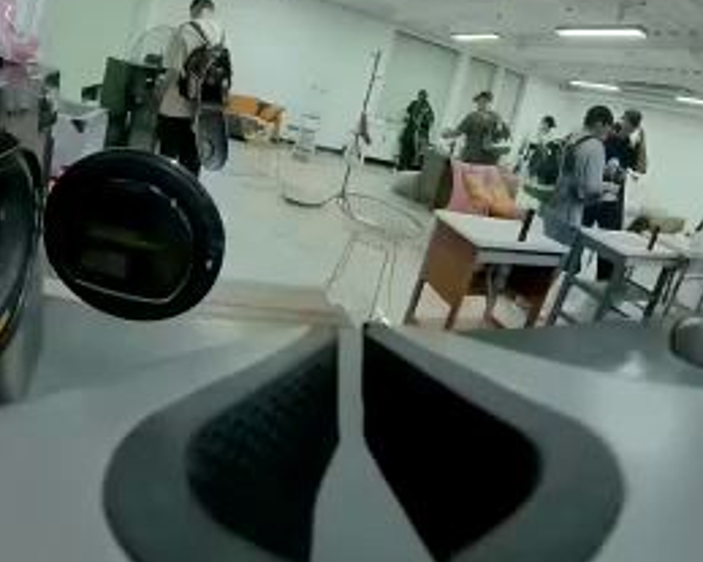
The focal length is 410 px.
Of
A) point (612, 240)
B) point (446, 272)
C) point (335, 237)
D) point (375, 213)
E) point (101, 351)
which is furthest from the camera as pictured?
point (375, 213)

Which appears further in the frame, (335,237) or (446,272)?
(335,237)

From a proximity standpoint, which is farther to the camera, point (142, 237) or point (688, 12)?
point (688, 12)

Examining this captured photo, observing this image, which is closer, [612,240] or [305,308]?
[305,308]

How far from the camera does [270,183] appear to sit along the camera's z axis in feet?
14.679

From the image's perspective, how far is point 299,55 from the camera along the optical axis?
4.780 m

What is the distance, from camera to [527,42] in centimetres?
440.2

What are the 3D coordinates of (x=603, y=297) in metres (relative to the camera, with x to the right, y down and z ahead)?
(1.617, 0.188, 2.516)

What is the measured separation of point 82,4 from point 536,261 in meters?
3.807

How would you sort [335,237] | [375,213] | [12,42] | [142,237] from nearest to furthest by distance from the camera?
[12,42]
[142,237]
[335,237]
[375,213]

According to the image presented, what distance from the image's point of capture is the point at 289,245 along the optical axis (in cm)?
314.8

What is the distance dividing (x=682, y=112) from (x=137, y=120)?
6.873m

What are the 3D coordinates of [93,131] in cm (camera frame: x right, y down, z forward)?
(-138.8, -70.9, 186.1)

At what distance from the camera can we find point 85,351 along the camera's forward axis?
124.0 centimetres

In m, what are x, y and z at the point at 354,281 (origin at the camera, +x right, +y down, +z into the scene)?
(0.019, 0.003, 2.911)

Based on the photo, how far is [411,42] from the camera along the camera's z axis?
16.367ft

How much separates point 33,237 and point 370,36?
5090 mm

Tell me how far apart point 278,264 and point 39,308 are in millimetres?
1752

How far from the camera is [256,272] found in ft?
8.497

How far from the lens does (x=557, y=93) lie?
16.601 ft

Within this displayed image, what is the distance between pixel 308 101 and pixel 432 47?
1987 millimetres

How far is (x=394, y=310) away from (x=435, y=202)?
2.656 metres

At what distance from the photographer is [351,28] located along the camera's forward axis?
4.693 metres
